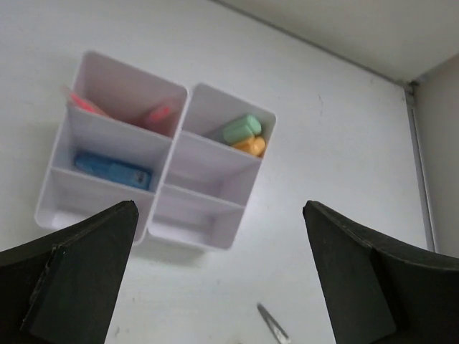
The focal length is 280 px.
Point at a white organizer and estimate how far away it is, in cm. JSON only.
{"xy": [193, 204], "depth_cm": 31.8}
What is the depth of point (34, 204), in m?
0.301
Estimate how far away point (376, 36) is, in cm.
55.2
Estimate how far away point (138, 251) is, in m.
0.332
